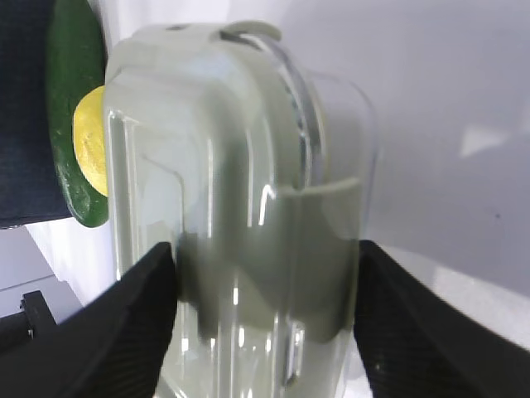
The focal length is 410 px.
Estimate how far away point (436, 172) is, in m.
0.117
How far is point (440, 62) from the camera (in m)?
0.111
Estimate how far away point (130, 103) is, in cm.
12.4
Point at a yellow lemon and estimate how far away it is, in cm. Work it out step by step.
Location: (89, 143)
Edge pixels: (87, 94), (90, 184)
Size in the image = sqrt((90 - 87)^2 + (184 - 94)^2) = 90 px
Real size ≈ 5.2 cm
Depth = focal length * real size / size in the image = 410 * 5.2 / 90 = 23.7 cm
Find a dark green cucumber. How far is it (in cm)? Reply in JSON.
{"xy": [76, 46], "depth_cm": 28.3}
